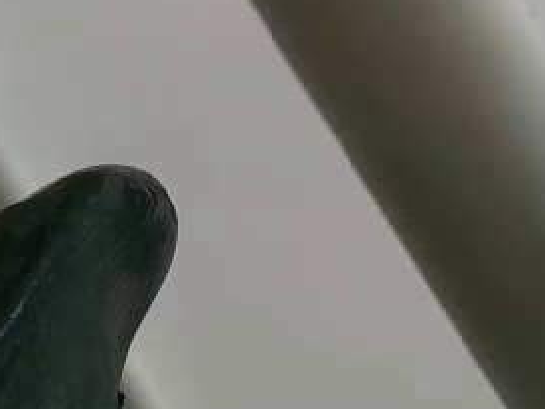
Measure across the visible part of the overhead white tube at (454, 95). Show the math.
Actual span ≈ 2.6 cm
Endpoints: (350, 155), (542, 45)
Span in pixels = √((542 - 350)² + (155 - 45)²) = 221 px
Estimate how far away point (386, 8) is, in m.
0.081
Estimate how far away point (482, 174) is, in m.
0.087
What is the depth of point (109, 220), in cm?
8.2
